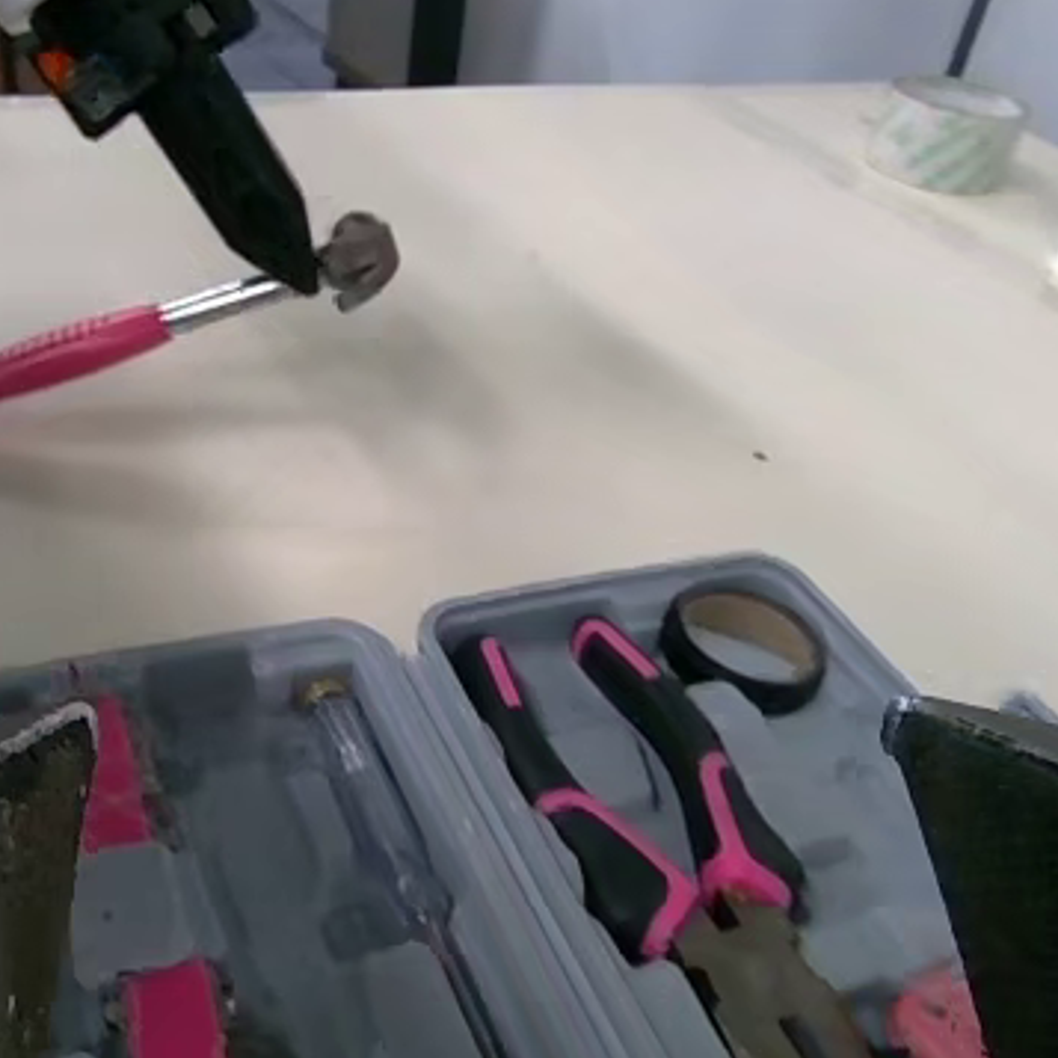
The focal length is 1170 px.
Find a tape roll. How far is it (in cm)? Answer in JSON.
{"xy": [946, 137], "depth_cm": 65.6}
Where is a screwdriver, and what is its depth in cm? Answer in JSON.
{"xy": [366, 789], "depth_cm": 27.2}
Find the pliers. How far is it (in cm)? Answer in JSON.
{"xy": [715, 920], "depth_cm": 24.7}
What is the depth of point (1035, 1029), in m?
0.08
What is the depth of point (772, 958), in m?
0.24
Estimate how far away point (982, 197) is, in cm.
70.2
